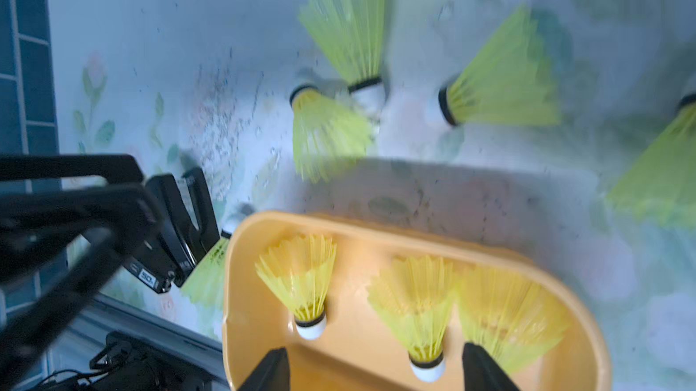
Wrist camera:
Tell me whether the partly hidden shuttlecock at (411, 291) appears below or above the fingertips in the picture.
above

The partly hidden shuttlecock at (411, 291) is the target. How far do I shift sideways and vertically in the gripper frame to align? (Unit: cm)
3.4 cm to the right, 8.0 cm down

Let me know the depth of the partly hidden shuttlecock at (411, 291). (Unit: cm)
22.8 cm

